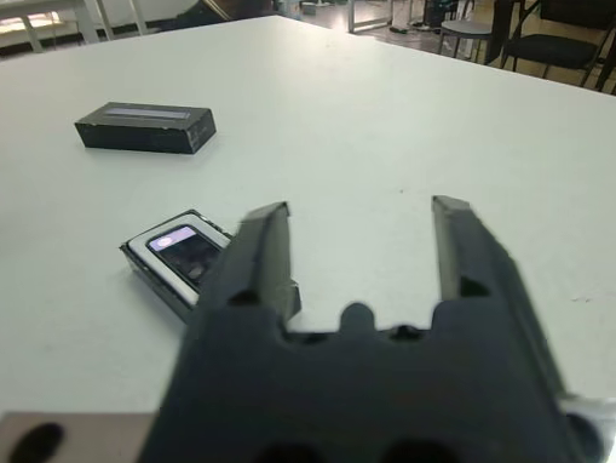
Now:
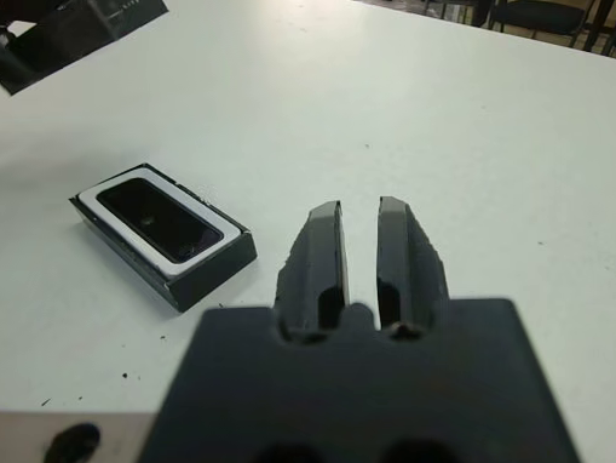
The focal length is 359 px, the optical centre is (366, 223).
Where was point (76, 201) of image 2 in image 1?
[127, 249]
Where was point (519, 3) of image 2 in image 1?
[533, 37]
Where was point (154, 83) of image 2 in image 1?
hidden
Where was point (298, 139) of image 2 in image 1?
[332, 183]
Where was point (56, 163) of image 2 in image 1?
[100, 202]
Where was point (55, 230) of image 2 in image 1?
[101, 274]
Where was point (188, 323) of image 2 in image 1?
hidden
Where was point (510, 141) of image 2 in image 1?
[540, 188]
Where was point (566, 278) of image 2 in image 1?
[610, 338]
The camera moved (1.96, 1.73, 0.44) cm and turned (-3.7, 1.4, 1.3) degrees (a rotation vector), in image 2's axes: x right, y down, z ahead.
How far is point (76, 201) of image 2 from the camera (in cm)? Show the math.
Match in image 1: (127, 249)
Lens distortion: small
Without the rotation = (127, 249) rotated by (3.7, -1.4, -1.3) degrees = (115, 232)
Parallax in x = 115 - 76 = 39 px
Pixels from centre = 115 - 366 = -251 px
Depth = (focal length * move right - pixels from centre * move ahead) / parallax = (359 * 1.96 - (-251) * 0.44) / 39 = (703.64 - (-110.44)) / 39 = 814.08 / 39 = 20.9 cm
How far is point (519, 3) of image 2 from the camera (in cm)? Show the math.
Match in image 1: (533, 37)
Lens distortion: small
Without the rotation = (533, 37) rotated by (3.7, -1.4, -1.3) degrees = (524, 5)
Parallax in x = 524 - 519 = 5 px, too small to triangulate
Depth ≈ 199.2 cm
